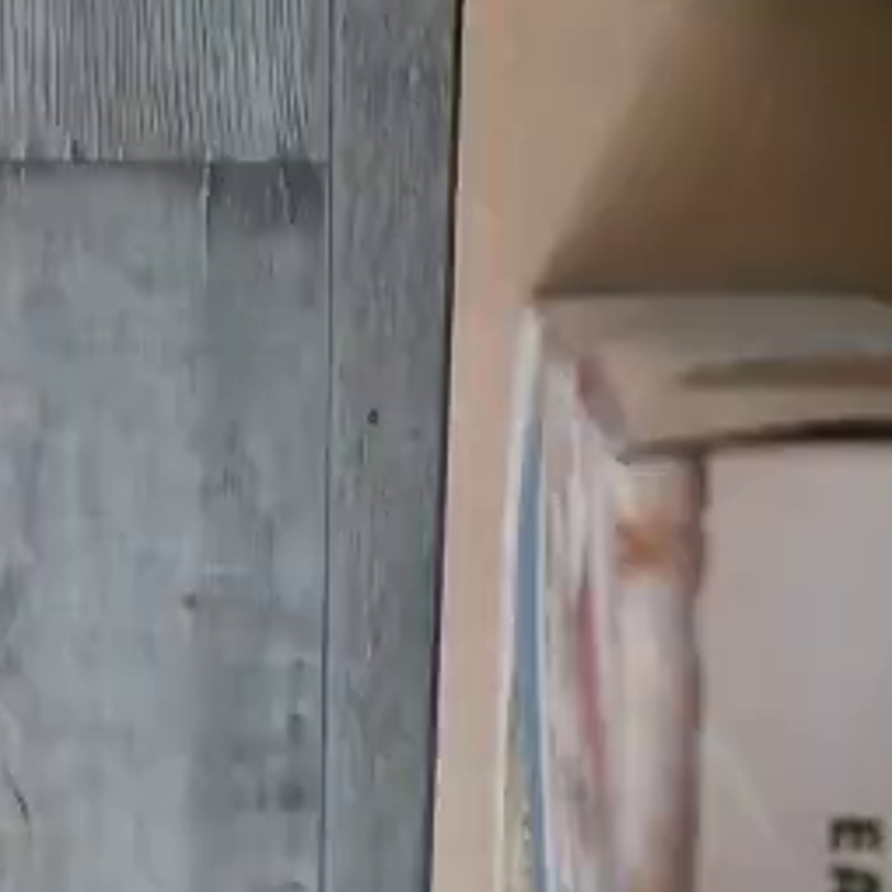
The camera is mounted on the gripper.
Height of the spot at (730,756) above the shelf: 0.202 m.
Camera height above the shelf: 0.311 m.
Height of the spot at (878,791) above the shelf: 0.202 m.
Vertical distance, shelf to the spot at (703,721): 0.202 m.
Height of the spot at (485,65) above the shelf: 0.000 m.
